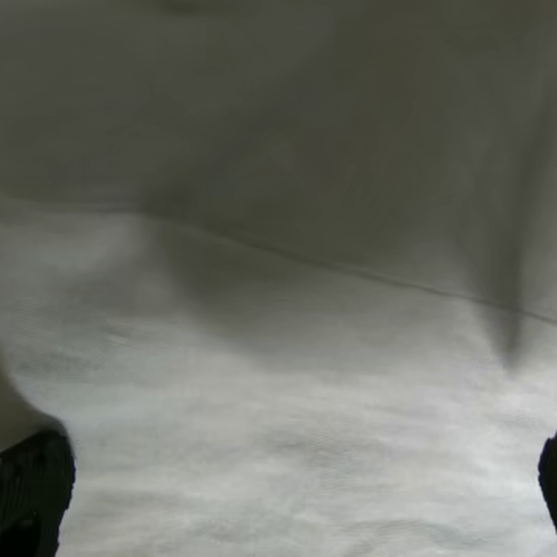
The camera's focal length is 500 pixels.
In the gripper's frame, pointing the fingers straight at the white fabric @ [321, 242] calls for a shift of 3 millimeters to the right and 38 millimeters up.
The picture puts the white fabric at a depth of 92 millimeters.
